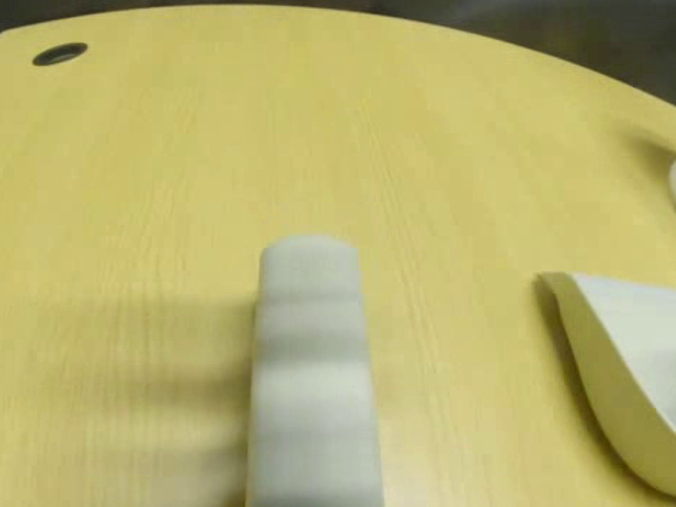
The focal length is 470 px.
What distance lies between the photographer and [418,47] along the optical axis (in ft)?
1.476

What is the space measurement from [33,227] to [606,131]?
519 mm

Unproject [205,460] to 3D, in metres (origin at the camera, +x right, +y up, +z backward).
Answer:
(-0.051, -0.088, -0.153)

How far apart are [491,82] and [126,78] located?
1.119 feet

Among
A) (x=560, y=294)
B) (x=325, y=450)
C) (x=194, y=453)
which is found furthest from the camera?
(x=560, y=294)

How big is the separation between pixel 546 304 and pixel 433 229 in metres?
0.080

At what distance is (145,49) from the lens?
37.1 cm

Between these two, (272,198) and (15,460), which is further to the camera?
(272,198)

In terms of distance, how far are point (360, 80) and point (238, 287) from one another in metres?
0.253

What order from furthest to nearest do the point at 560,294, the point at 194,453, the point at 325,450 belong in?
the point at 560,294 > the point at 194,453 > the point at 325,450

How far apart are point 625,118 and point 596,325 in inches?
17.15

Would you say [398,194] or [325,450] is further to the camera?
[398,194]

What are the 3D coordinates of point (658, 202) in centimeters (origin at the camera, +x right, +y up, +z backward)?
(29.6, 7.0, -35.2)

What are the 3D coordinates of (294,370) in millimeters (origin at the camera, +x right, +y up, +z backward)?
(-11, -34, -116)

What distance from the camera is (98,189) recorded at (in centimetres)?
24.0

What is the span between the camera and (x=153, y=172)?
255mm

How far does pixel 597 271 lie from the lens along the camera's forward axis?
268 mm

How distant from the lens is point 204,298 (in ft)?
0.665

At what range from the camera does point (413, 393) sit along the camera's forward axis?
7.50 inches

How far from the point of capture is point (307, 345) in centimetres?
12.1

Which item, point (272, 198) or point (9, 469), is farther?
point (272, 198)

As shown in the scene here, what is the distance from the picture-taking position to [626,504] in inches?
6.42

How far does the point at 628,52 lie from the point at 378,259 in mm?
629
